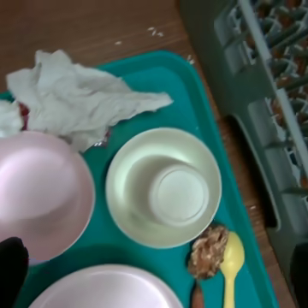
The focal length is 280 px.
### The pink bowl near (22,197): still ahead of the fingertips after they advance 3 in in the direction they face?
yes

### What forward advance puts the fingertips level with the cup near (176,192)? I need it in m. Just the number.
0.129

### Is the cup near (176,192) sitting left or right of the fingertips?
right

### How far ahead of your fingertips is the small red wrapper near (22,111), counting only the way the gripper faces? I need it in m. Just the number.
0.162

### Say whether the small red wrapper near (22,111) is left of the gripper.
yes

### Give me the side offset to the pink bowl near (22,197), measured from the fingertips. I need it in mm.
left by 142

